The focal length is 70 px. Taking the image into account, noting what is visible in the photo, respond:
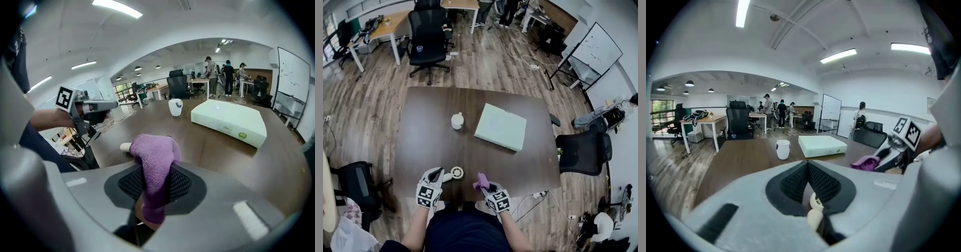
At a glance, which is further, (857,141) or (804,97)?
(804,97)

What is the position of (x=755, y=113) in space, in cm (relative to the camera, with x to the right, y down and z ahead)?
(-213.9, -43.5, 277.1)

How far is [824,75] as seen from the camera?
138.59 inches

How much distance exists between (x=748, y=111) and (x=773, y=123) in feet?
11.169

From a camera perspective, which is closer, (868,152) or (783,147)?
(783,147)

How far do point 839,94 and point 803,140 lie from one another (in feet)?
11.321

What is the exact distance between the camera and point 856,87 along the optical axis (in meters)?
2.606

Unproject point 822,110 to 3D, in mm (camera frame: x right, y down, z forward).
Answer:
(594, -506, 2576)

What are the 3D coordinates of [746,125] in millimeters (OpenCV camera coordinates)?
(-1334, 34, 1390)

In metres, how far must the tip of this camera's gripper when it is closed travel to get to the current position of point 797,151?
0.412

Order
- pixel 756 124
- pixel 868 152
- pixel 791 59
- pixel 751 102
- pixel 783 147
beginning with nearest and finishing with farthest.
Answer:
1. pixel 783 147
2. pixel 868 152
3. pixel 791 59
4. pixel 756 124
5. pixel 751 102

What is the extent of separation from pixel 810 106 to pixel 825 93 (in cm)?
123.0

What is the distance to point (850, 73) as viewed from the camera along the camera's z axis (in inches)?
103.92

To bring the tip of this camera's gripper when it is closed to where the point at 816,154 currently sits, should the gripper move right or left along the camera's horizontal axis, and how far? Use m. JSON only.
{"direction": "right", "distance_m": 0.059}

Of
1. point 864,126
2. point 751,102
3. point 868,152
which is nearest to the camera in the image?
point 868,152

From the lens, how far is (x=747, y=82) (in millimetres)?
3884

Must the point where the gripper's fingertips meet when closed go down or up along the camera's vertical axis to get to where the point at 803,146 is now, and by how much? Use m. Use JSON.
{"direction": "down", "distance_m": 0.095}

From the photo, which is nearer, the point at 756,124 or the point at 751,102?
the point at 756,124

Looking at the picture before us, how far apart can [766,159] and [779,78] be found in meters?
3.006

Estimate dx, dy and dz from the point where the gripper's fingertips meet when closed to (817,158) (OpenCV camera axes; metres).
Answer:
(0.062, 0.156, 0.321)

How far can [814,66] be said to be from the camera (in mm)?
3118

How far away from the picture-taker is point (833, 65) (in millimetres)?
2669

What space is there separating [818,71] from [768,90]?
3857mm

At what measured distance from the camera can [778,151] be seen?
370 millimetres

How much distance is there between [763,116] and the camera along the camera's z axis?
2.477 m

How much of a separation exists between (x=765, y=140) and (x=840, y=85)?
12.336 ft

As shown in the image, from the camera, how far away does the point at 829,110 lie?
9.164ft
